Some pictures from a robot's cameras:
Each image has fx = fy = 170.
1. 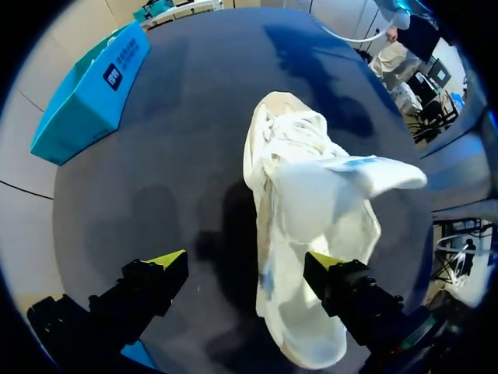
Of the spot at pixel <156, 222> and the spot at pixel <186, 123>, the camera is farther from the spot at pixel <186, 123>.
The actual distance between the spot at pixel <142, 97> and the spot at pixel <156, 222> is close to 259 mm.
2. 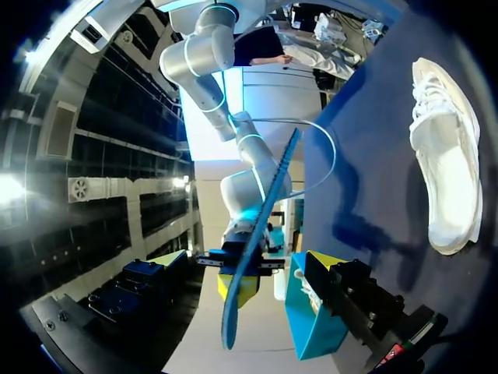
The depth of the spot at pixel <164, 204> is 5147 mm.
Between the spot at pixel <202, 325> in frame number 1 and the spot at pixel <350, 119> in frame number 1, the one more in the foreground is the spot at pixel <202, 325> in frame number 1.
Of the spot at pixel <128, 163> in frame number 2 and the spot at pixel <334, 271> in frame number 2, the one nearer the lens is the spot at pixel <334, 271> in frame number 2.
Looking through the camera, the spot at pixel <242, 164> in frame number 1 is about 212 mm away.
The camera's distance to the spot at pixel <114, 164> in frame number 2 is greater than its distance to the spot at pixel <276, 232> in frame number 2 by 1298 mm.
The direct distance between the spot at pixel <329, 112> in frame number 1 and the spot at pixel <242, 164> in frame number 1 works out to 172 mm.
